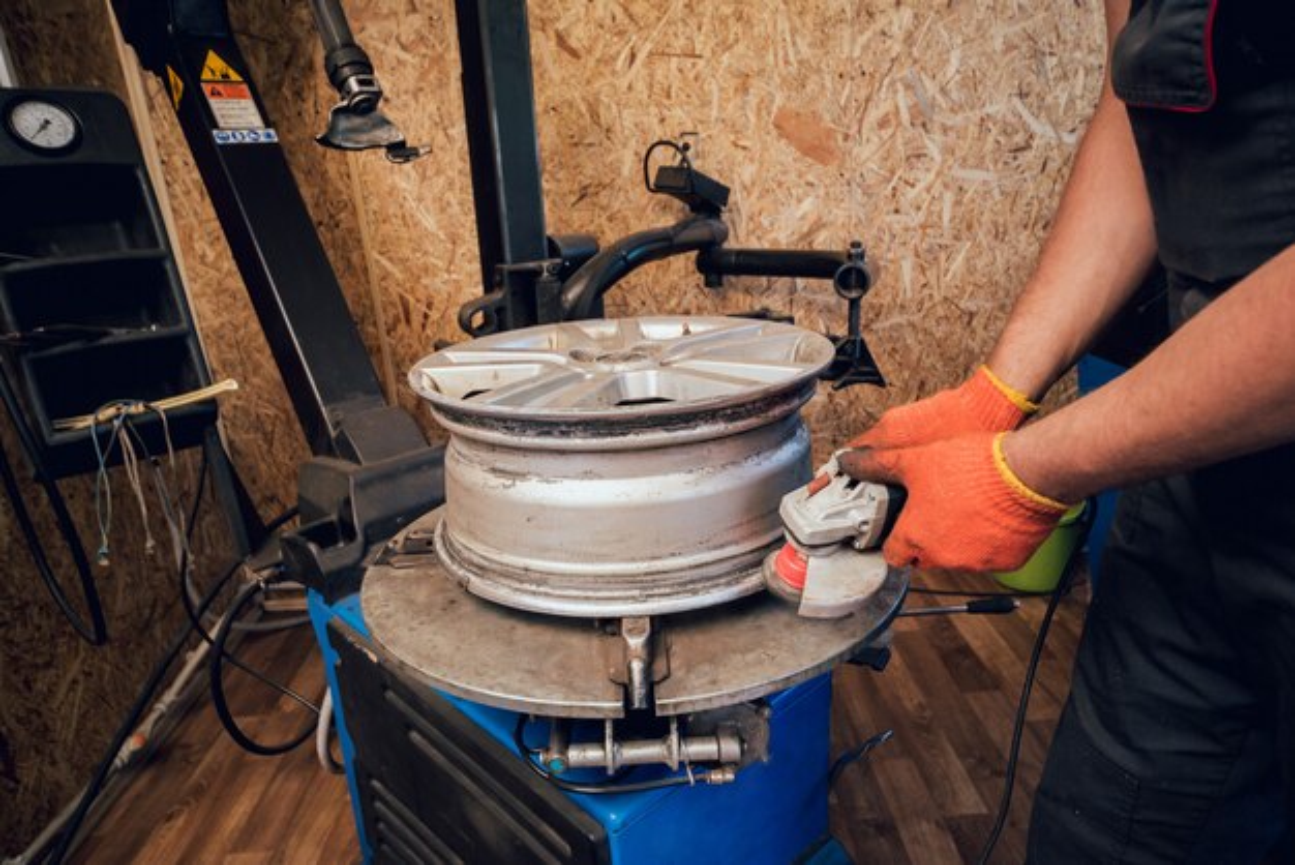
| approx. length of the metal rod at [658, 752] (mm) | 167 |
